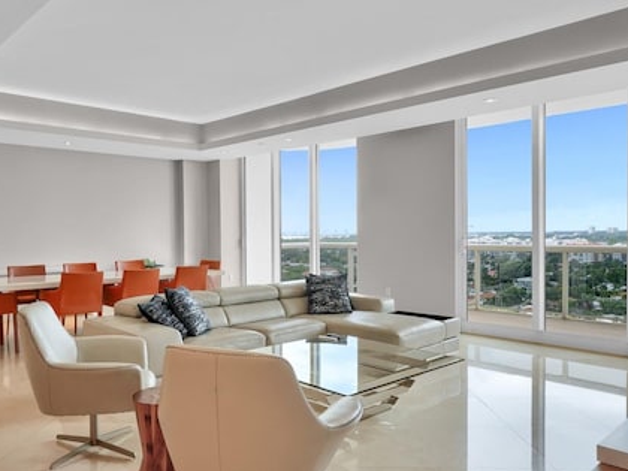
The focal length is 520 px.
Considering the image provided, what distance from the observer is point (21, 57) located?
15.0 feet

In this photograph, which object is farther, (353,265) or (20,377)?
(353,265)

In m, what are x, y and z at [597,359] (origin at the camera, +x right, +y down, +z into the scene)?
(2.66, 1.17, 5.10)

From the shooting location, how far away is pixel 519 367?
4.80m

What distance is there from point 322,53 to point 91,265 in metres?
4.05

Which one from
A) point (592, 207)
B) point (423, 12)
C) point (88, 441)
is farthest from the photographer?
point (592, 207)

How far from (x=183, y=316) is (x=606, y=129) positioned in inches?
178

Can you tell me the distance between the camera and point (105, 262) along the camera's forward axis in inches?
307

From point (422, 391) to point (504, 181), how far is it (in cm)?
308

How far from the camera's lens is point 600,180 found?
550 cm

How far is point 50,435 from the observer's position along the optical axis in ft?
10.2

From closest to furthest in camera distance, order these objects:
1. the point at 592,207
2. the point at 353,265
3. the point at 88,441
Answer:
the point at 88,441 → the point at 592,207 → the point at 353,265

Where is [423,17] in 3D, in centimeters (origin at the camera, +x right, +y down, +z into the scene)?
(80, -161, 396)

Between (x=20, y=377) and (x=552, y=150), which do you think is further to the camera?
(x=552, y=150)

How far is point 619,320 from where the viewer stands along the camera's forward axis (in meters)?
5.40

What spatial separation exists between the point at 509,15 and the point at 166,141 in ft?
15.8

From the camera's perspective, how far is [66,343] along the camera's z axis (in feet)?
10.1

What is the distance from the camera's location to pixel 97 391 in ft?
8.73

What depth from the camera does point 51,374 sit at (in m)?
2.64

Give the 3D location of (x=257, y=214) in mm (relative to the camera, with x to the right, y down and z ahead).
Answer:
(-985, -359, 9026)

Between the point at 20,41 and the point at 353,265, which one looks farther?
the point at 353,265

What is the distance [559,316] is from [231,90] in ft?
14.4

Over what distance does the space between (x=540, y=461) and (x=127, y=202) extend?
22.4ft
